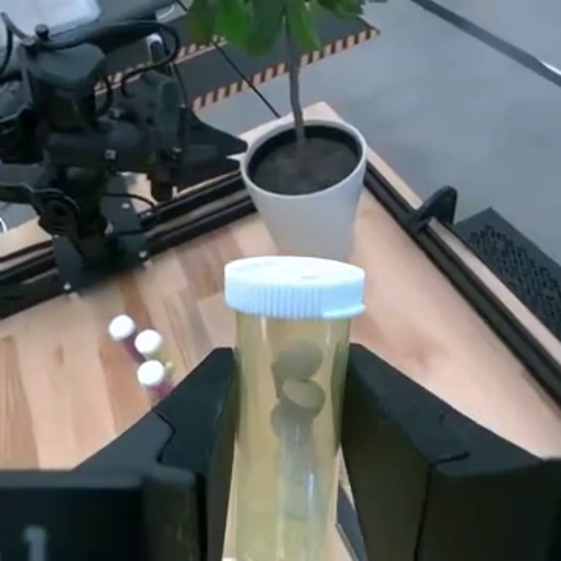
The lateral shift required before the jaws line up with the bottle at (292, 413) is 1 millimetre right.
